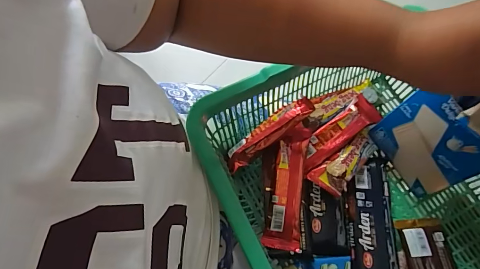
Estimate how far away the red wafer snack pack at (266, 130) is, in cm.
44.7
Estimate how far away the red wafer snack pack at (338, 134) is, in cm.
45.6
